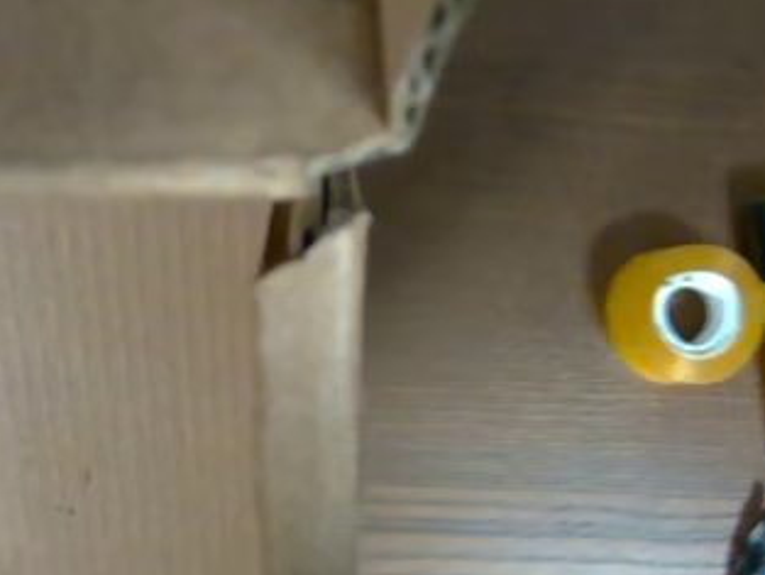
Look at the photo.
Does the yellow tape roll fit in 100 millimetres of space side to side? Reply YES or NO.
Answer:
YES
